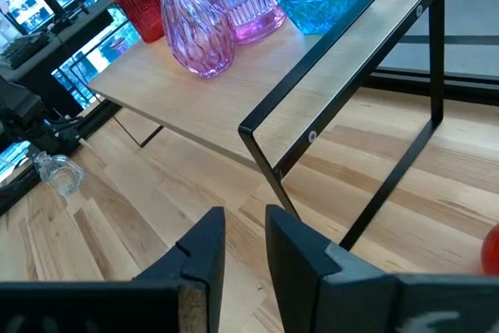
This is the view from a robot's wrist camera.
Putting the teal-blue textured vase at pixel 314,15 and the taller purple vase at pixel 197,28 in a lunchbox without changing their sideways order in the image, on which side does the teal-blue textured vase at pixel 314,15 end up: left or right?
right
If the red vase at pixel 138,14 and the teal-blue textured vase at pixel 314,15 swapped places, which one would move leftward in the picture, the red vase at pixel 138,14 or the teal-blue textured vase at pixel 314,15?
the teal-blue textured vase
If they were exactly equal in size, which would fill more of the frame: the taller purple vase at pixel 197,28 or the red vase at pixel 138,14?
the taller purple vase
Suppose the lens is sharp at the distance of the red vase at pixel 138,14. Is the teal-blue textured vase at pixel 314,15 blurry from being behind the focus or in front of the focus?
in front of the focus
